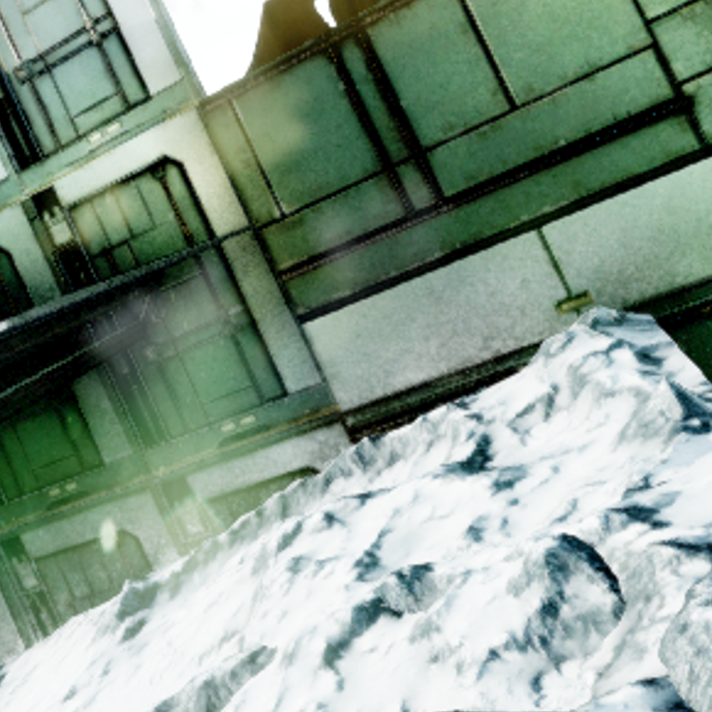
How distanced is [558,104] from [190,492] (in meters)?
4.16

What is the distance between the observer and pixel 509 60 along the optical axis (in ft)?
17.3

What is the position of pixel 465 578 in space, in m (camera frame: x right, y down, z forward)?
(0.39, 0.83, 3.41)

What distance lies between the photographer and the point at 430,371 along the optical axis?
234 inches

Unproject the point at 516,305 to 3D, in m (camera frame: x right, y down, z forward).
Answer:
(1.06, -0.39, 5.72)

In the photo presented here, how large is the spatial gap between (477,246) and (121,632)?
3.64 m

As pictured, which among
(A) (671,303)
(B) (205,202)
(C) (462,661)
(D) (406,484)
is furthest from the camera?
(B) (205,202)

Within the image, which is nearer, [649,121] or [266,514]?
[649,121]

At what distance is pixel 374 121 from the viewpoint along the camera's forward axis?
18.0 ft

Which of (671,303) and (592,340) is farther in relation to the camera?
(671,303)

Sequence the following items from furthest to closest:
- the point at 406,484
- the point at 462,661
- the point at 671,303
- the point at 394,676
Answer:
the point at 671,303, the point at 406,484, the point at 394,676, the point at 462,661

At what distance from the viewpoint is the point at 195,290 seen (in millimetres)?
6235

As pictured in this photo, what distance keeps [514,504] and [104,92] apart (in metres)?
4.33

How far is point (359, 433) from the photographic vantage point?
6151mm

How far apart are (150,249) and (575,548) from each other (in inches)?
165

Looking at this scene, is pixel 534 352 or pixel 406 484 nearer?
pixel 406 484

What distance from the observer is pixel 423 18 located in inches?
207

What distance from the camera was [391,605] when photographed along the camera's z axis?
12.0ft

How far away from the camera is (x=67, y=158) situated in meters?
6.06

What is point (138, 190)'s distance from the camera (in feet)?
19.9

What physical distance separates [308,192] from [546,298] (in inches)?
70.3

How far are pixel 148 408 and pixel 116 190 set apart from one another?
1.87m

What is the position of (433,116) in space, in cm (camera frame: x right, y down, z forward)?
(52, -168, 544)
